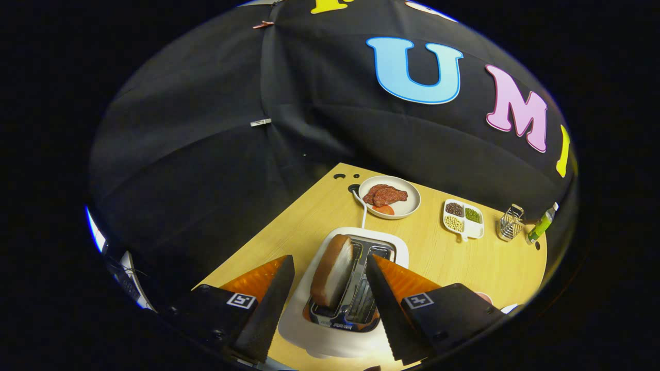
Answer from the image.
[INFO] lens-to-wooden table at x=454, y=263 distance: 31 centimeters
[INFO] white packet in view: no
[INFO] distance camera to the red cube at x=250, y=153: not found
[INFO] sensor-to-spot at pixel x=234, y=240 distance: 68 centimeters
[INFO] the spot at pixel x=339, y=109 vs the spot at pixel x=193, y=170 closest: the spot at pixel x=193, y=170
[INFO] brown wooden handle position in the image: not in frame
